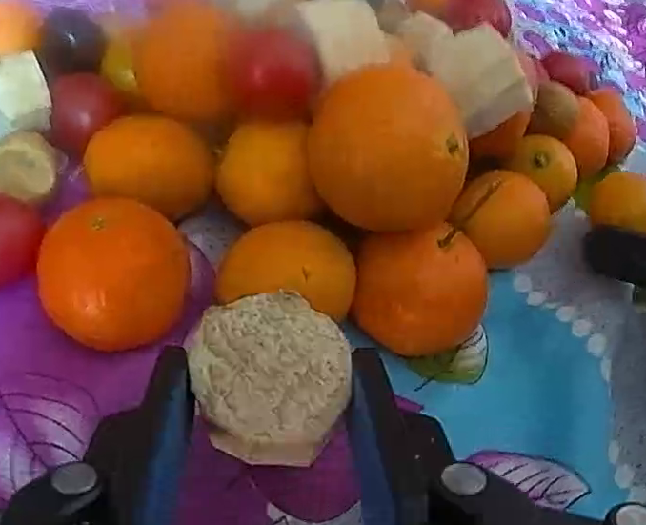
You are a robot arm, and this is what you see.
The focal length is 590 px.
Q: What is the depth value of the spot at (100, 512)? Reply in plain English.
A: Looks like 7.0 cm.
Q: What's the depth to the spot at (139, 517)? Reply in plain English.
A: It's 7.0 cm away.
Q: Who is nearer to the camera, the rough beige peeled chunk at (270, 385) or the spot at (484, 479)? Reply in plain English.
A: Going with the spot at (484, 479).
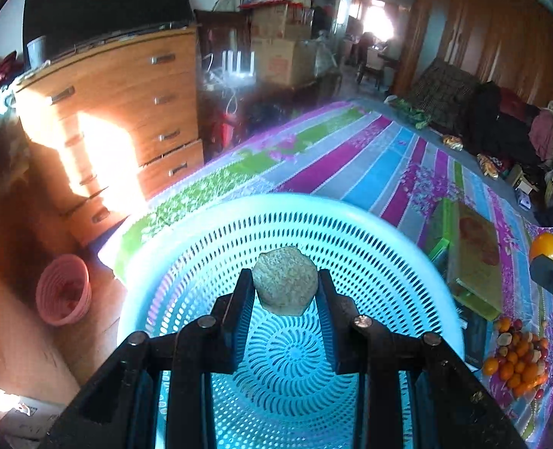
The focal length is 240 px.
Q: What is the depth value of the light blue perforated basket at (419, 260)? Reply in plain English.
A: Looks like 24.5 cm.
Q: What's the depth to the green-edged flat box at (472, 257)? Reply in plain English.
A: It's 26.6 cm away.
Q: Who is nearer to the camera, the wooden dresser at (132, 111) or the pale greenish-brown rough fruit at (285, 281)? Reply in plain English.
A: Going with the pale greenish-brown rough fruit.
